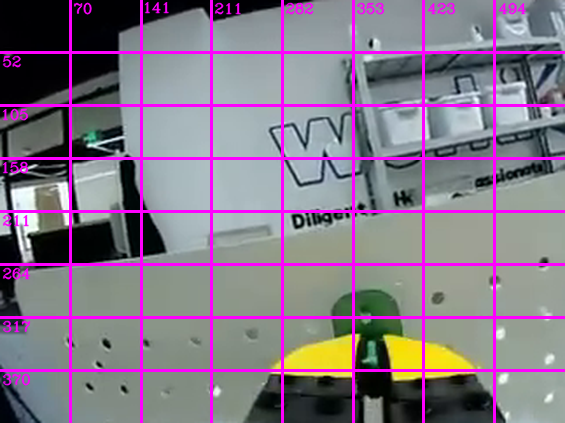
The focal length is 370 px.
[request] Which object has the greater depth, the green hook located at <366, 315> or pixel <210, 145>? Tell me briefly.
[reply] Pixel <210, 145> lies farther out.
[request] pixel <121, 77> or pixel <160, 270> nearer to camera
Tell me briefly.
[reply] It's pixel <160, 270>.
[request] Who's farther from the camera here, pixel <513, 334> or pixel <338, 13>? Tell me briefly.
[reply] pixel <338, 13>
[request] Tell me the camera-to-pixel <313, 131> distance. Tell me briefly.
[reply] Maybe 8.7 ft.
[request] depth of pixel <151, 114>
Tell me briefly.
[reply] Its depth is about 8.8 ft.
